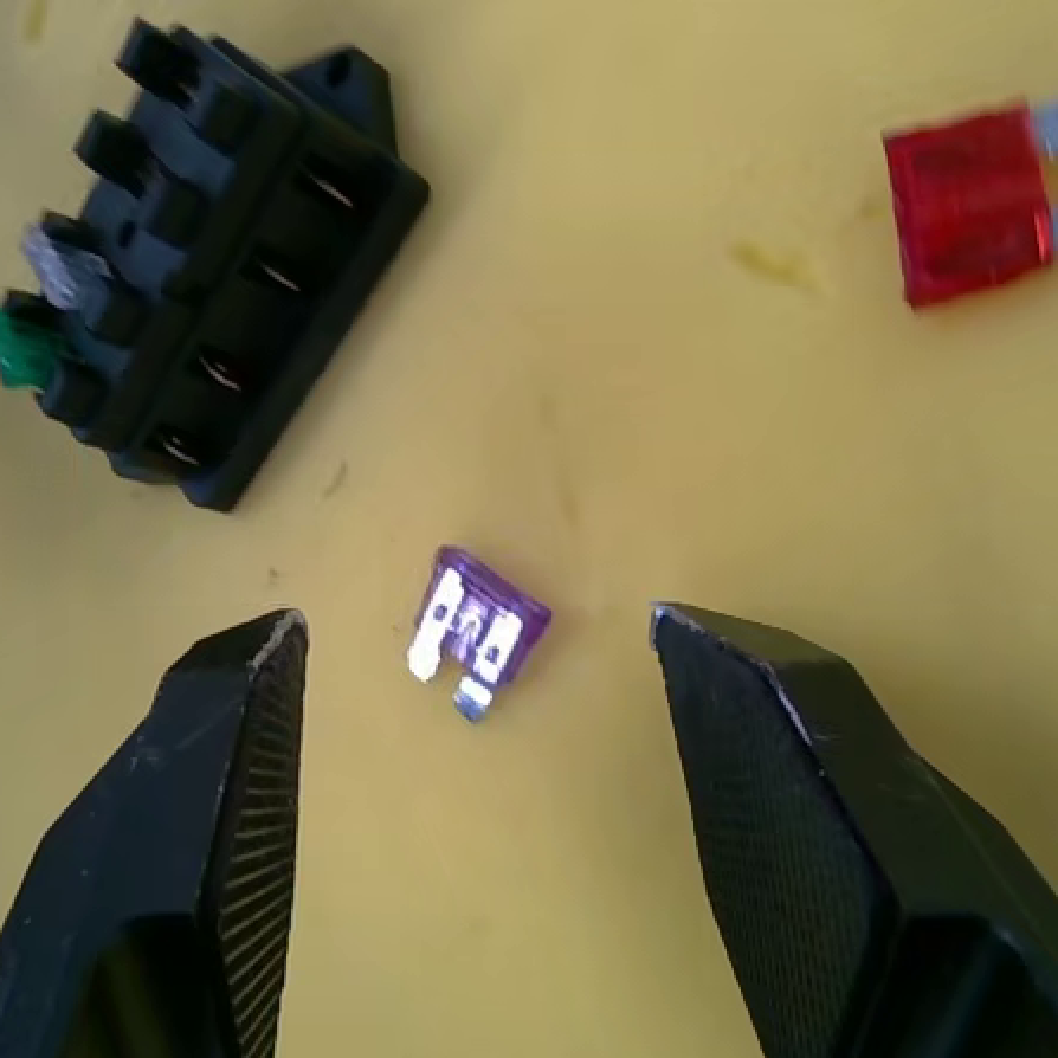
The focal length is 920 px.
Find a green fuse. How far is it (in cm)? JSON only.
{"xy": [24, 349], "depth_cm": 14.6}
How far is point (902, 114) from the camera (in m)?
0.095
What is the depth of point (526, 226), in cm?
12.4
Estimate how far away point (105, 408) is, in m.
0.143
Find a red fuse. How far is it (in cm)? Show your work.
Position in the image: (976, 218)
Opposite edges: (987, 112), (1024, 274)
Size in the image = √((1024 − 987)² + (274 − 112)²) = 166 px
True size ≈ 1.6 cm
Distance = focal length × true size / size in the image = 920 × 1.6 / 166 = 8.9 cm
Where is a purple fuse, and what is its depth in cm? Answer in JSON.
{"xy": [476, 616], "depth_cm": 12.0}
